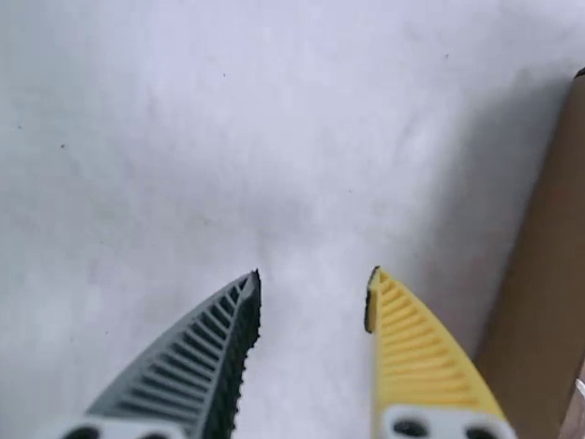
In this picture, how far from the camera is point (514, 336) (cm)? Leave out the unit.
13.5
Work out how far point (369, 78) is from the camera's viewpoint. Use cm. Leave out the unit.
15.3
Report the depth value at point (318, 262). Use cm. Leave out the unit.
15.3
Depth to point (59, 35), please. Use cm. Leave out the unit.
15.2
Tell me the distance from the viewpoint to point (258, 69). Use cm. Leave out the unit.
15.3
Compute the norm of the vector from point (258, 69) to point (318, 262). Use cm. Leave out the unit.
7.3
Measure the straight-line distance from point (369, 78) to point (33, 289). Use cm. Leave out the unit.
14.4
